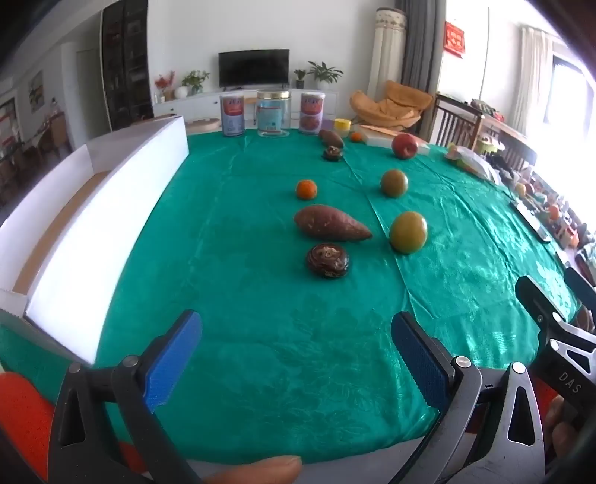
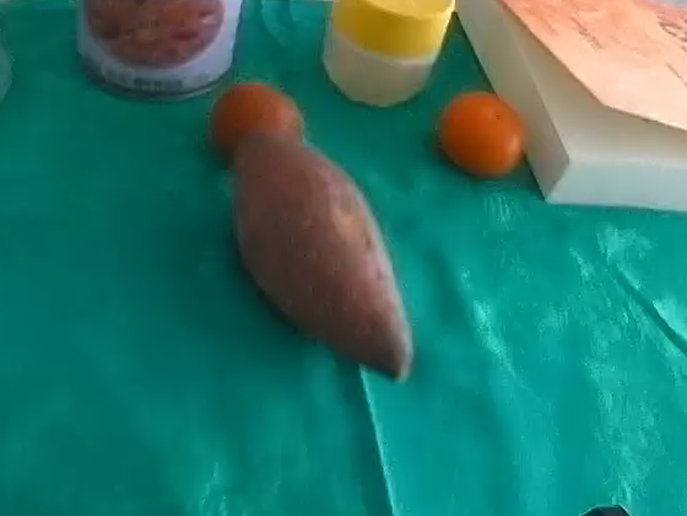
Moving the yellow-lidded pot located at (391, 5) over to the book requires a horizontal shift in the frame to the right.
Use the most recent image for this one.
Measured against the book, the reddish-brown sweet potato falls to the left in the image.
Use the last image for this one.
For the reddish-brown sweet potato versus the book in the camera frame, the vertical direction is down.
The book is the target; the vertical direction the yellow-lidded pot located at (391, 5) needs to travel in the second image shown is down.
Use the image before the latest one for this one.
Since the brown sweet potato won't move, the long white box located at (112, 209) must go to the right in the image to meet it.
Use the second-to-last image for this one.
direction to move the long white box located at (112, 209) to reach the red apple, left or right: right
